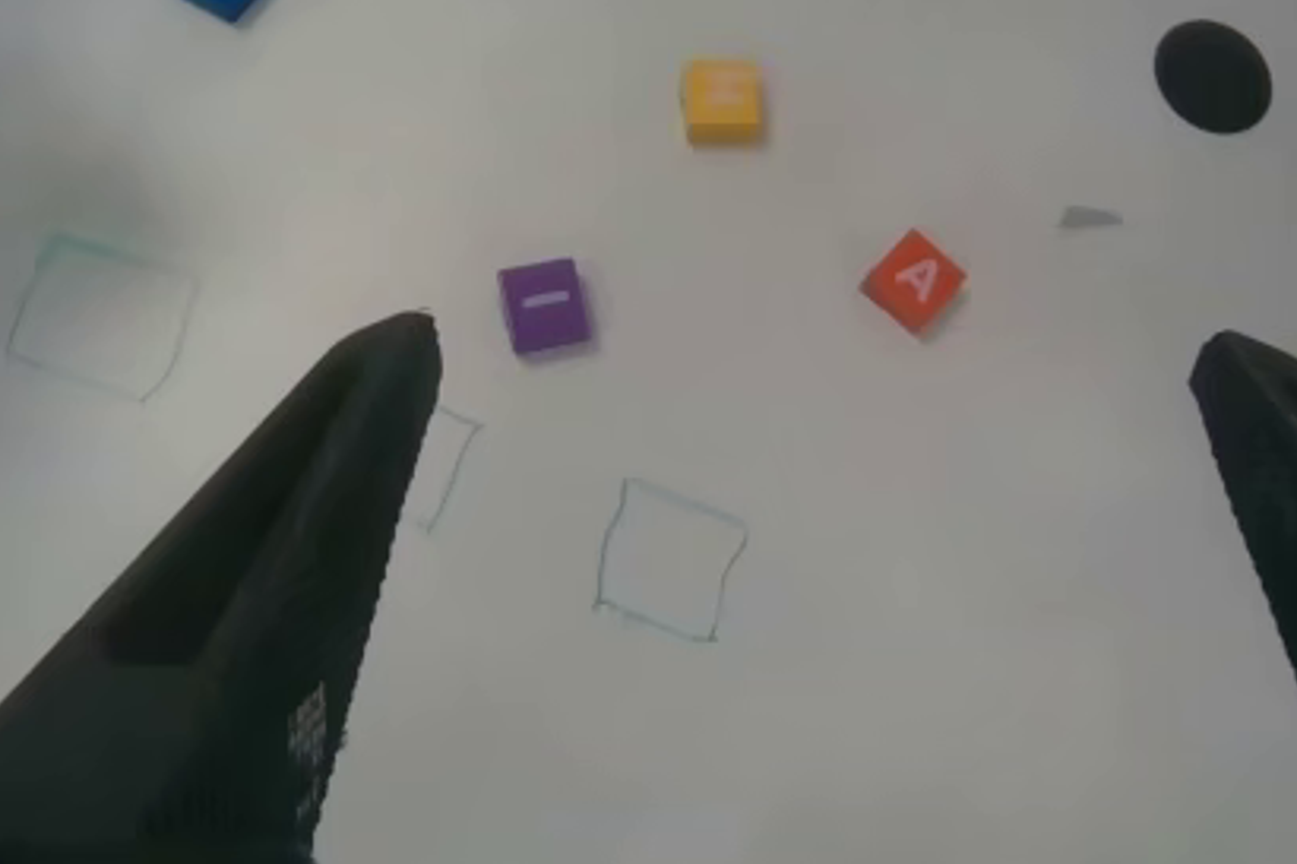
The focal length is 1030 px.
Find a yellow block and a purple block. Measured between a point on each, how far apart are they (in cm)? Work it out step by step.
Yellow block: pixel (719, 83), depth ≈ 42.0 cm
Purple block: pixel (542, 289), depth ≈ 38.9 cm
Difference across the image ≈ 11.0 cm
Depth difference = 42.0 - 38.9 = 3.1 cm
Straight-line distance = √(difference across the image² + depth difference²) = √(11.0² + 3.1²) = 11.4 cm
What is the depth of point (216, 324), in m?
0.383
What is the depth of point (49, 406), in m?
0.367
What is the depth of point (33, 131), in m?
0.391
